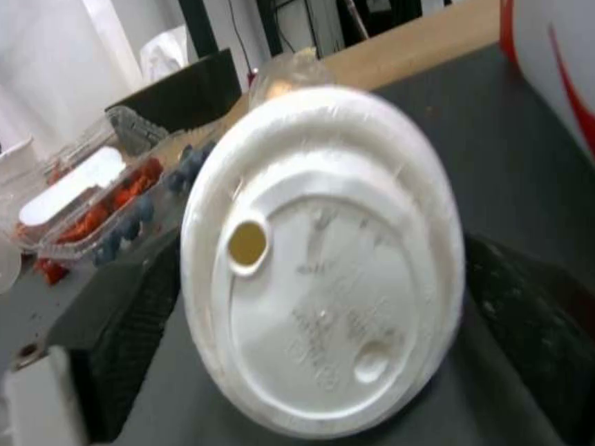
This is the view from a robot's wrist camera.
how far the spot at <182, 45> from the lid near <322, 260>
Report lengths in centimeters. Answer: 60.1 cm
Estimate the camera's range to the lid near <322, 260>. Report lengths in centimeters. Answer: 9.5 cm
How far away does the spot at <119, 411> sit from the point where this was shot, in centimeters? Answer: 8.2 cm
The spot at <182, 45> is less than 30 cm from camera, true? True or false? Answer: False
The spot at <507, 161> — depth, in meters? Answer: 0.195 m
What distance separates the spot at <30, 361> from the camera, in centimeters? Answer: 6.9 cm
